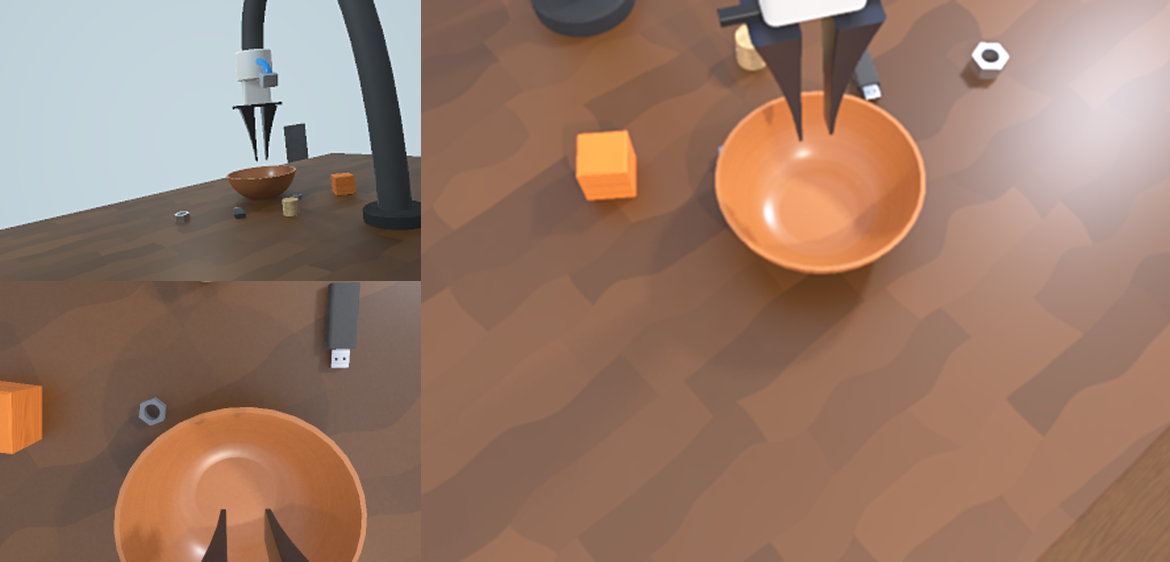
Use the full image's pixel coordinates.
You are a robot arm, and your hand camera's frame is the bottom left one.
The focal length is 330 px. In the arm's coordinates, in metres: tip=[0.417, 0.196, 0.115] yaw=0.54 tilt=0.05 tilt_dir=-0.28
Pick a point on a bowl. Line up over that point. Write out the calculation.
Bowl: at (243, 484)
Where the gripper would land: (234, 469)
Error right in the image ≈ 0.006 m
Error up in the image ≈ -0.012 m
Image right, in the arm's axes = (cos(yaw), sin(yaw)) = (cos(0.54), sin(0.54)) = (0.858, 0.514)
Image up, in the arm's axes = (-sin(yaw), cos(yaw)) = (-0.514, 0.858)
Move = error right × image right + error up × image up = 0.006 × (0.858, 0.514) + (-0.012) × (-0.514, 0.858) = (0.011, -0.007) m
New position = tip + move = (0.417, 0.196) + (0.011, -0.007) = (0.428, 0.189) m
Distance to move = √(0.011² + (-0.007)²) = 0.013 m
Lined up to begin with (within 0.02 m)? 0.013 < 0.02, so yes
